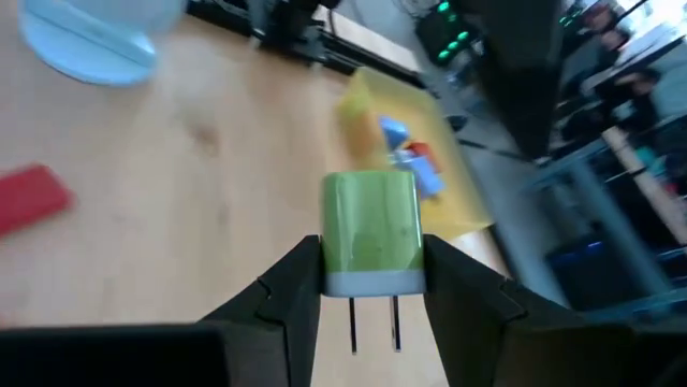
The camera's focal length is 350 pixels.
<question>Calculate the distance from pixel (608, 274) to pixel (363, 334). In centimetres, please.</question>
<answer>around 279.9cm</answer>
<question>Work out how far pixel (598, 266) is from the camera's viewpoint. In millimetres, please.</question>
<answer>around 2476mm</answer>
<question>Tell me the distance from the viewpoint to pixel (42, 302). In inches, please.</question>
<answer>around 8.9in</answer>
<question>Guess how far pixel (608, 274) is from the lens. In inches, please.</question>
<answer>around 95.4in</answer>
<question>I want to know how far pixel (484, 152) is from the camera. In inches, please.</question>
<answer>around 122.2in</answer>
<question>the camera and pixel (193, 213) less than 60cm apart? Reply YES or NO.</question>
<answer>YES</answer>
